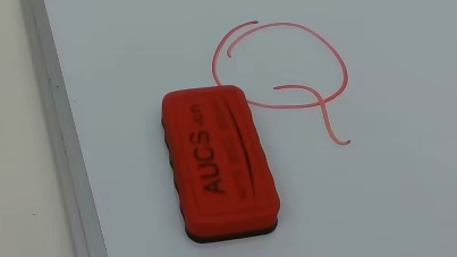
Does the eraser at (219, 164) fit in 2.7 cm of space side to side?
Nope.

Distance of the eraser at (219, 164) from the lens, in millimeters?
432

